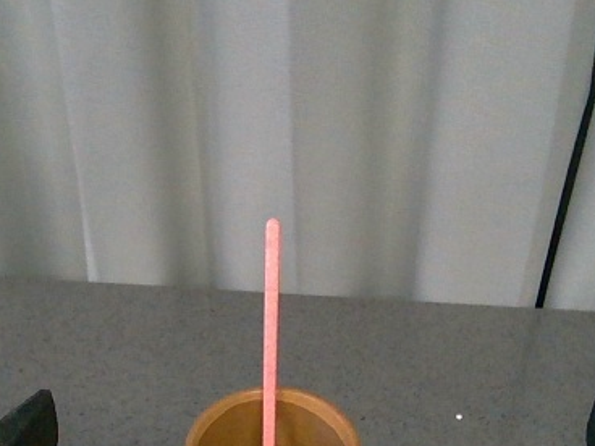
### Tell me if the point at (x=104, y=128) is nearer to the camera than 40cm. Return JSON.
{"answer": false}

